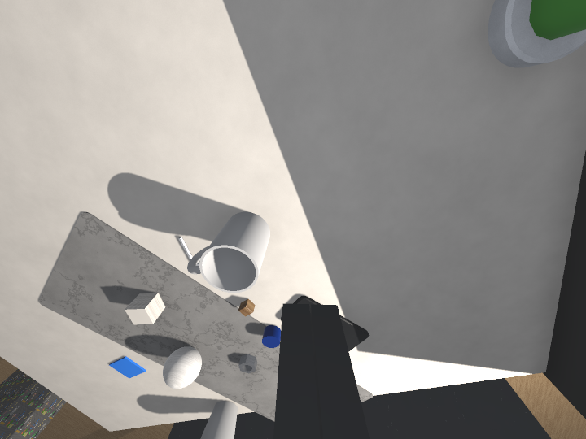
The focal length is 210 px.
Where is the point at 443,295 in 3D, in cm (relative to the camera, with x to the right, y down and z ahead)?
(24.5, 12.4, 34.7)

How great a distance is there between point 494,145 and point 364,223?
6.75 inches

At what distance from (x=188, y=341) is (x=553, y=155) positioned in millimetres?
632

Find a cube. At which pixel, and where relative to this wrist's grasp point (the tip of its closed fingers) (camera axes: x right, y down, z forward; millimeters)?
[145, 308], offset (-247, 96, 237)

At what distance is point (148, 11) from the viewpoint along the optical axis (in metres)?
0.212

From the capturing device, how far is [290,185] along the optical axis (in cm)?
28.1

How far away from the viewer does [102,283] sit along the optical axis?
37.2 cm

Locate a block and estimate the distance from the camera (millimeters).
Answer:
(247, 307), 357 millimeters

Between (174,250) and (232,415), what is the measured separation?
0.447m

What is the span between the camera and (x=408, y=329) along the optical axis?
15.16 inches

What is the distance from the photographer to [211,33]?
217mm

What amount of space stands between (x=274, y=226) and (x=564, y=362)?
551 millimetres

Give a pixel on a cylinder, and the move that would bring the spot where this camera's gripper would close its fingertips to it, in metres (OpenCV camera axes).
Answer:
(271,336), offset (-0.046, 0.160, 0.270)

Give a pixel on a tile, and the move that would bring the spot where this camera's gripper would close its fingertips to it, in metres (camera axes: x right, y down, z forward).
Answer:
(127,367), offset (-0.380, 0.286, 0.371)

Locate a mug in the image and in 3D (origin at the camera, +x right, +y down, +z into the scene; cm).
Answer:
[230, 262], at (-8.5, 5.8, 29.1)

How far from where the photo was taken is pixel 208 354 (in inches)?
17.44

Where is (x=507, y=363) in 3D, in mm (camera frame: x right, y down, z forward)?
(414, 279, 411)

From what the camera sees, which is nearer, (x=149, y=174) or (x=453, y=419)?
(x=149, y=174)

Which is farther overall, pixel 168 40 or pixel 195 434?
pixel 195 434

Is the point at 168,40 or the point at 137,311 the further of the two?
the point at 137,311

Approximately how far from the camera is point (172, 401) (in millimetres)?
538

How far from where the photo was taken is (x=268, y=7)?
20.6 centimetres

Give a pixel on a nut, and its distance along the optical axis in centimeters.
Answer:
(247, 361), 42.4 centimeters
